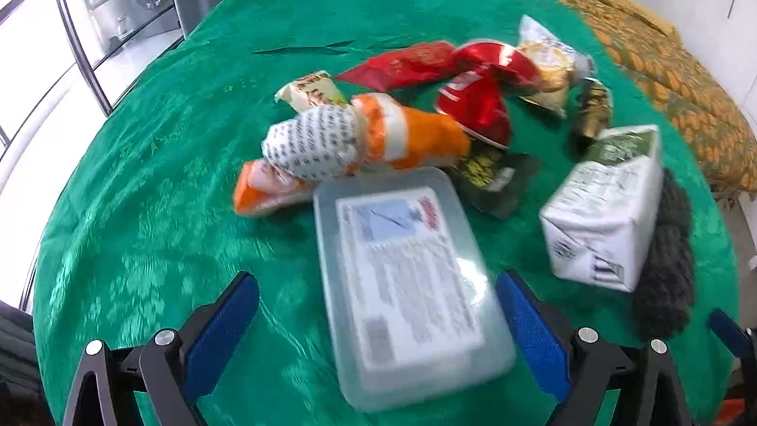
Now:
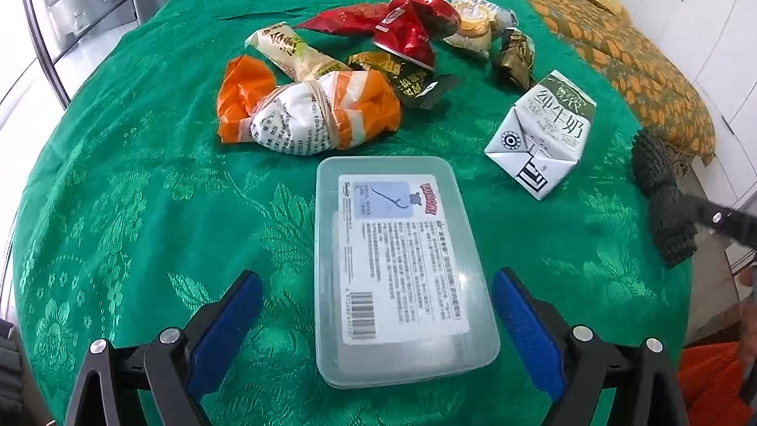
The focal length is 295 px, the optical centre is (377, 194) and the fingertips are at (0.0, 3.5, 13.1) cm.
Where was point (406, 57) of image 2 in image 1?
[479, 136]
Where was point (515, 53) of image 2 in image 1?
[597, 116]
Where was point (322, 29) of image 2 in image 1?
[371, 84]
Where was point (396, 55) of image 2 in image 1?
[467, 132]
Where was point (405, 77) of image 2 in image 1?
[474, 160]
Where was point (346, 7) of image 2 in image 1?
[400, 48]
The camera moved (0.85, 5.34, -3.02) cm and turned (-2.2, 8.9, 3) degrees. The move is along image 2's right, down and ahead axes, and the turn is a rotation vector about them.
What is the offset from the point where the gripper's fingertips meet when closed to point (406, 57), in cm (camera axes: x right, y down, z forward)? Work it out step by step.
In image 1: (479, 136)
Lens distortion: too large to triangulate
Depth ≈ 18.6 cm
Right of the camera ≈ 2.0 cm
Down from the camera ≈ -9.4 cm
Offset = (right, down, depth) - fingertips = (2.0, -9.4, 18.6) - (0.0, 3.5, 13.1) = (2.0, -12.9, 5.5) cm
Between the fingers? no
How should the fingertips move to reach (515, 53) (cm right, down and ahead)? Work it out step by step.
In image 1: (597, 116)
Lens distortion: too large to triangulate
Depth ≈ 23.3 cm
Right of the camera ≈ 13.0 cm
Down from the camera ≈ -13.3 cm
Offset = (right, down, depth) - fingertips = (13.0, -13.3, 23.3) - (0.0, 3.5, 13.1) = (13.0, -16.8, 10.2) cm
Between the fingers? no
